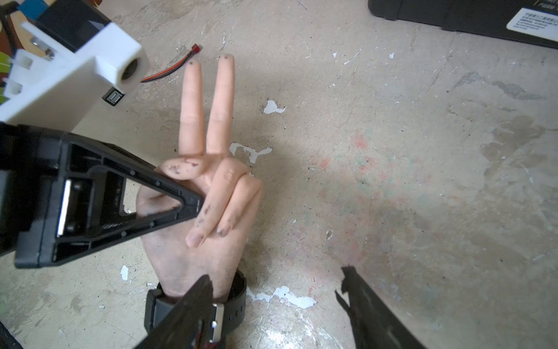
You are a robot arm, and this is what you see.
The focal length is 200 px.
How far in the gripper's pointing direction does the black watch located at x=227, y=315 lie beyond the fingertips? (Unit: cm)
3.2 cm along the approach axis.
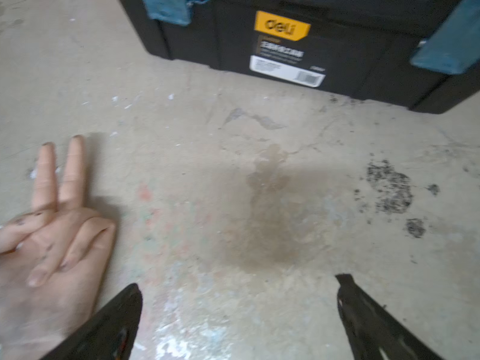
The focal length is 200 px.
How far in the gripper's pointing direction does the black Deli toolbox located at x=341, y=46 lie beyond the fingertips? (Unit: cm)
16.9 cm along the approach axis.
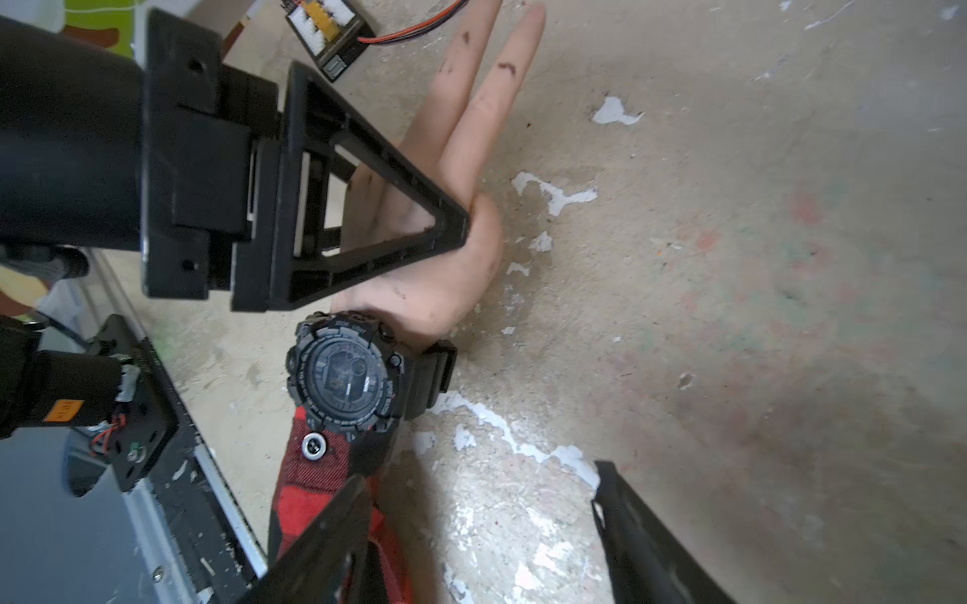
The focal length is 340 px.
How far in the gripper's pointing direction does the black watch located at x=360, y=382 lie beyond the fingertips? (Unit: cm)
5.6 cm along the approach axis.
